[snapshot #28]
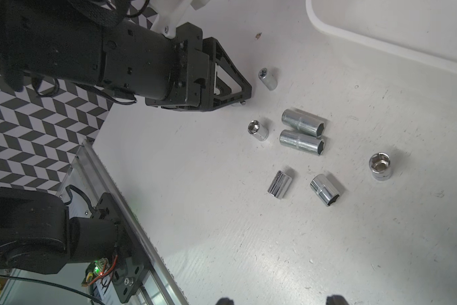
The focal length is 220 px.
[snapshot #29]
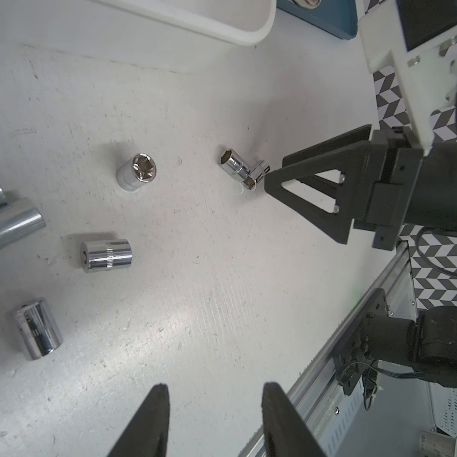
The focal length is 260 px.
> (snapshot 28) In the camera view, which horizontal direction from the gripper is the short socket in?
right
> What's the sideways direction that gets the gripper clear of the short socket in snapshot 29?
right
